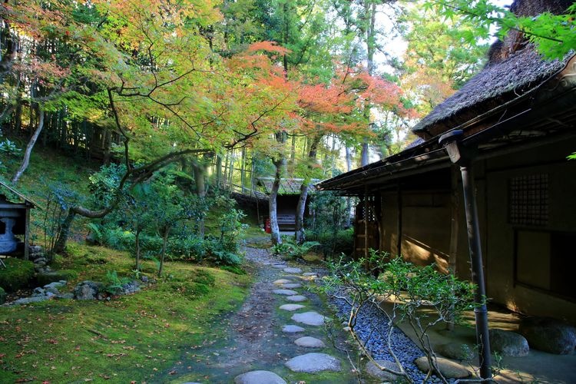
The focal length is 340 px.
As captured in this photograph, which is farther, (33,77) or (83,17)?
(83,17)

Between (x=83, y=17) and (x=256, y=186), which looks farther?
(x=256, y=186)

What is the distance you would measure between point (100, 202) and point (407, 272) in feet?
26.5

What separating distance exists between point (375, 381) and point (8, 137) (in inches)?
750

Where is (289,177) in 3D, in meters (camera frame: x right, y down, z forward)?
(0.05, -0.60, 13.53)

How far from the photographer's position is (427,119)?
7.53 meters

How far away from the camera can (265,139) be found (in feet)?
26.9

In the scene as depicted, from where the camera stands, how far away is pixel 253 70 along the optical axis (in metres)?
10.3

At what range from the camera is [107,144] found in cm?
1852

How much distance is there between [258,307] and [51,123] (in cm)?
1689

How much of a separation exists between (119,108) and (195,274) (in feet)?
12.6

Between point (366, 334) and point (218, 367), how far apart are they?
2248mm

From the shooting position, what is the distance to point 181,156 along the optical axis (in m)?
6.86

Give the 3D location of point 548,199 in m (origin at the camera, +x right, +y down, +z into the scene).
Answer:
(3.76, 0.11, 4.89)

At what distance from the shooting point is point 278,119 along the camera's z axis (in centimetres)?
726

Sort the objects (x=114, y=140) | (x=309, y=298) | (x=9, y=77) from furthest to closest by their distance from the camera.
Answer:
1. (x=114, y=140)
2. (x=9, y=77)
3. (x=309, y=298)

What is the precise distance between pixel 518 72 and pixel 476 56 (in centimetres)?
1099

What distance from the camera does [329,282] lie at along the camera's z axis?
2.84 metres

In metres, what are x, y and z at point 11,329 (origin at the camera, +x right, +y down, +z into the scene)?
(-2.99, 1.48, 3.66)

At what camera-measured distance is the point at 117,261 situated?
7.71 m

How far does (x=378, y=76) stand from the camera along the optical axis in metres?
13.5

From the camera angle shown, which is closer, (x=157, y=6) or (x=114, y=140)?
(x=157, y=6)

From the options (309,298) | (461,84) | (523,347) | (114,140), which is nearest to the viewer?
(523,347)
